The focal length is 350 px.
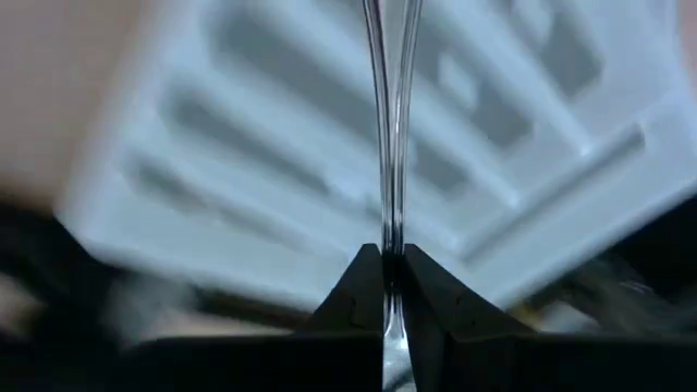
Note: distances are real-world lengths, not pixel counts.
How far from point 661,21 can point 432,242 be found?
206 millimetres

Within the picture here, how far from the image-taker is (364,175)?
27.9cm

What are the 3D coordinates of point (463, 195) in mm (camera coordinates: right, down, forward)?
(98, -3, 300)

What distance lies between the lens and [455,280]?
81 mm

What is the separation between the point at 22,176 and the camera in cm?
23.1

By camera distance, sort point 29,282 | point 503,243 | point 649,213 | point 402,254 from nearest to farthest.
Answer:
point 402,254 → point 29,282 → point 649,213 → point 503,243

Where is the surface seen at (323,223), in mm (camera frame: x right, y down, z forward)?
(-20, 22, 308)

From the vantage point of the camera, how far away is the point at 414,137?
0.26m

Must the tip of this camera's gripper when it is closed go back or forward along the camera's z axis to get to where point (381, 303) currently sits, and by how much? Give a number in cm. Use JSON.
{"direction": "back", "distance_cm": 4.0}

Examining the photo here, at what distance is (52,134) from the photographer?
0.22 m

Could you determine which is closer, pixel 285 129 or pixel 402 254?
pixel 402 254

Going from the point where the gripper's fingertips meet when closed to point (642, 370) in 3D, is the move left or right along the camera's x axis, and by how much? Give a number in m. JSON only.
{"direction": "right", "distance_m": 0.019}

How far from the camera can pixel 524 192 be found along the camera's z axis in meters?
0.28

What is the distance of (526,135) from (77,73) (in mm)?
307

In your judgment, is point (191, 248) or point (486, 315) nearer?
point (486, 315)

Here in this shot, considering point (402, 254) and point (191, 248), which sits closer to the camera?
point (402, 254)

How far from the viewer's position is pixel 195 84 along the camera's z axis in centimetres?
20.3

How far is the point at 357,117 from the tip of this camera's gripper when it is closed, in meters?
0.15

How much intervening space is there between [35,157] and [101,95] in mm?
69

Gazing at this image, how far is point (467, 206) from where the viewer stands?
0.30m

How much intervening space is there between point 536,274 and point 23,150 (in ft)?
1.43

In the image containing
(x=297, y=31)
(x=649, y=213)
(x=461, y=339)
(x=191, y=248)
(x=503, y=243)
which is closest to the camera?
(x=461, y=339)

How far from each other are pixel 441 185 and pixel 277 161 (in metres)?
0.13

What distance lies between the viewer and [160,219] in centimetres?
26.8

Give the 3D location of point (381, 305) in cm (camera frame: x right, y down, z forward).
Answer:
(0.7, 2.1, 6.9)

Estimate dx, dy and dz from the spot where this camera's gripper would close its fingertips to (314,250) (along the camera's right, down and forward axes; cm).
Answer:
(-4.0, 2.8, 20.9)

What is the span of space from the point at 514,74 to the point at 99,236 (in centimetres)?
31.3
